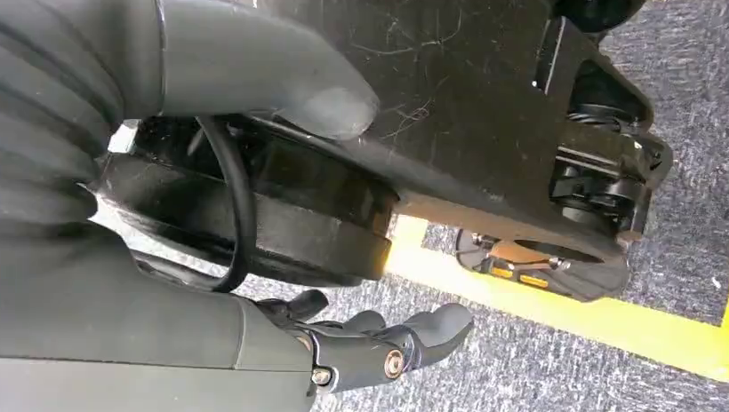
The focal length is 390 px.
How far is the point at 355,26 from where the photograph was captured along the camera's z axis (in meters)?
0.126

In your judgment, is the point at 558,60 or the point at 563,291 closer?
the point at 558,60

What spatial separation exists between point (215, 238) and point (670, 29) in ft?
3.442

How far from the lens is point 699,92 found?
2.522 ft

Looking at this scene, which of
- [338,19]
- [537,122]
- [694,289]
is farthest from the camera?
[694,289]

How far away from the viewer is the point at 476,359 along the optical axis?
0.899m

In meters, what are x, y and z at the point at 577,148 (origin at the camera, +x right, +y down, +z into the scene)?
(0.102, -0.028, 0.184)

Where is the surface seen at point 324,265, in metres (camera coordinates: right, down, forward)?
(-0.014, 0.020, 0.131)

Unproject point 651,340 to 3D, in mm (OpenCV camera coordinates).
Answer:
(559, 263, 739)

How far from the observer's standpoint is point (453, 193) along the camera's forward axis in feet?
0.493

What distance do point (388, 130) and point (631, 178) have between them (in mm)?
152

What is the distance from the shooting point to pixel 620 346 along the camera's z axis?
2.504 ft

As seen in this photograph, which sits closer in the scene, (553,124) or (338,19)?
(338,19)

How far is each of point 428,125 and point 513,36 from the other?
0.062 meters

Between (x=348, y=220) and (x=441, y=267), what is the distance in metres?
0.867

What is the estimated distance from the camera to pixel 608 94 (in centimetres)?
21.9

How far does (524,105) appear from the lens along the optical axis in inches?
6.54

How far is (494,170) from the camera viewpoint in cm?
15.8

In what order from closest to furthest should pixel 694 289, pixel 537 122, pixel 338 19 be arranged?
pixel 338 19, pixel 537 122, pixel 694 289

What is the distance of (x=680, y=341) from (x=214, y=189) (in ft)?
3.010

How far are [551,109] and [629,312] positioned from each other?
2.567 ft

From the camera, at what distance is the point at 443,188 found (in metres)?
0.147

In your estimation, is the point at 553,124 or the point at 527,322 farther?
the point at 527,322
